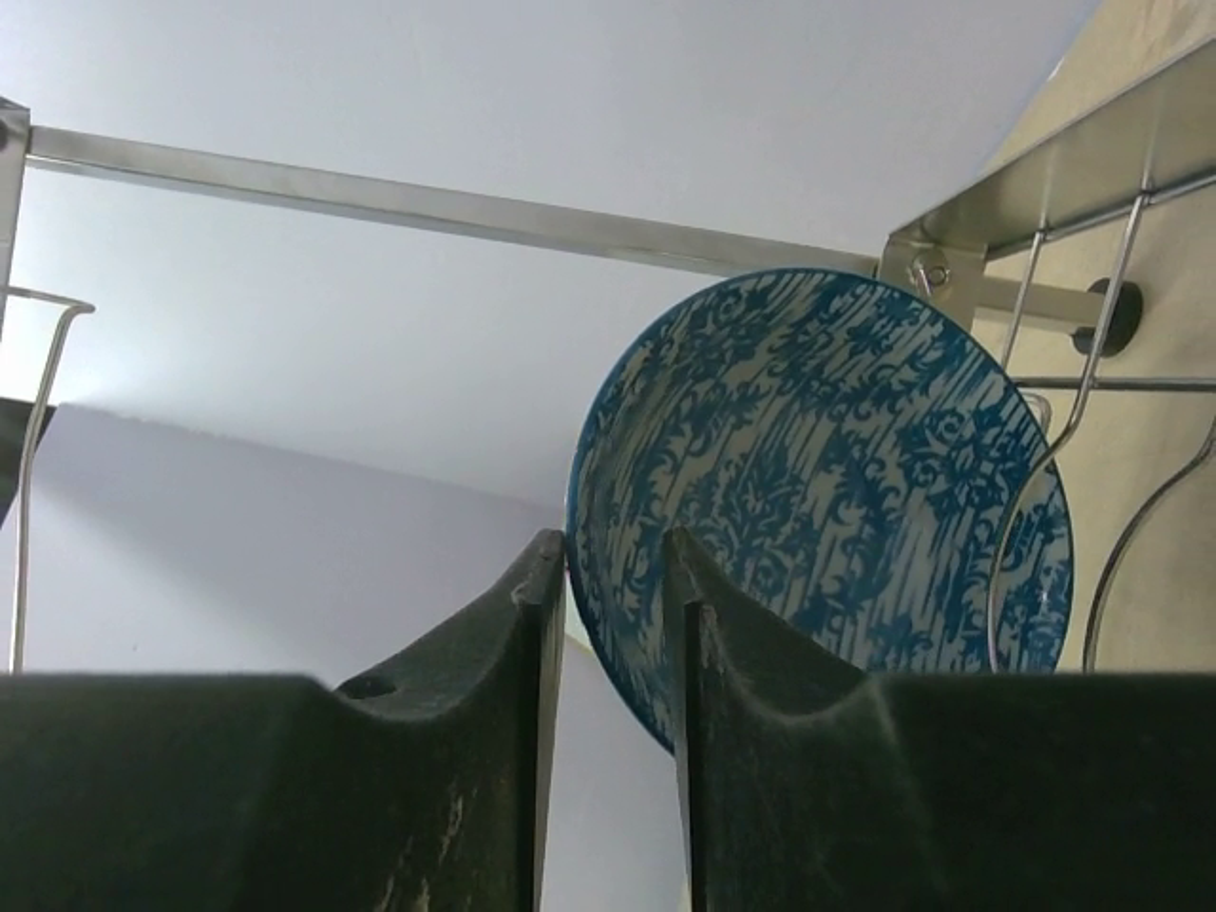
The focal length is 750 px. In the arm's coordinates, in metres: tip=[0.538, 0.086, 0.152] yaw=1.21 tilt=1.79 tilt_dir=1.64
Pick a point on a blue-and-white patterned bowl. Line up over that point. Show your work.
Blue-and-white patterned bowl: pixel (804, 417)
Where the gripper would land: (614, 545)
Error right in the image ≈ 0.043 m
Error up in the image ≈ 0.019 m
Image right, in the arm's axes = (cos(yaw), sin(yaw)) = (cos(1.21), sin(1.21)) = (0.353, 0.936)
Image up, in the arm's axes = (-sin(yaw), cos(yaw)) = (-0.936, 0.353)
Move = error right · image right + error up · image up = 0.043 · (0.353, 0.936) + 0.019 · (-0.936, 0.353) = (-0.003, 0.047) m
Target = tip + move = (0.538, 0.086) + (-0.003, 0.047) = (0.535, 0.133) m
Length of the move = √((-0.003)² + 0.047²) = 0.047 m
Lined up before the move (within 0.02 m)? 0.047 ≥ 0.02, so no
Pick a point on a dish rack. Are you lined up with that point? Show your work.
Dish rack: pixel (1137, 152)
Where the gripper would land: (614, 545)
Error right in the image ≈ 0.086 m
Error up in the image ≈ -0.034 m (measured in the arm's xy plane; from this camera angle, the point appears above the landing spot)
Image right, in the arm's axes = (cos(yaw), sin(yaw)) = (cos(1.21), sin(1.21)) = (0.353, 0.936)
Image up, in the arm's axes = (-sin(yaw), cos(yaw)) = (-0.936, 0.353)
Move = error right · image right + error up · image up = 0.086 · (0.353, 0.936) + (-0.034) · (-0.936, 0.353) = (0.062, 0.068) m
Target = tip + move = (0.538, 0.086) + (0.062, 0.068) = (0.600, 0.154) m
Length of the move = √(0.062² + 0.068²) = 0.092 m
Lined up (within 0.02 m)? 0.092 ≥ 0.02, so no
